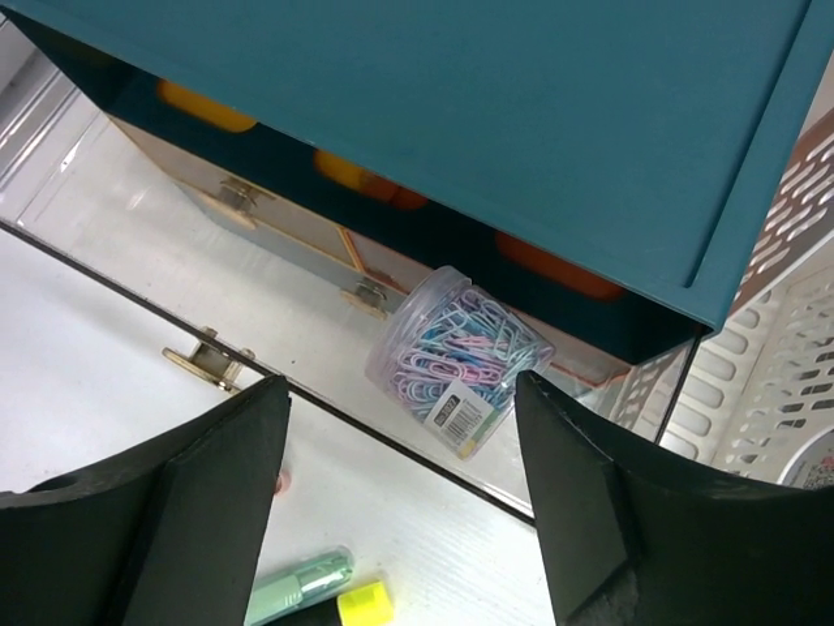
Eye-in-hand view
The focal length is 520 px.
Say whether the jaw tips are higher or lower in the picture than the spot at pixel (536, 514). Higher
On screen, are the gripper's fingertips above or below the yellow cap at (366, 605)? Above
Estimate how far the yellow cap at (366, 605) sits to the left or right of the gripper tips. Left 3.1 centimetres
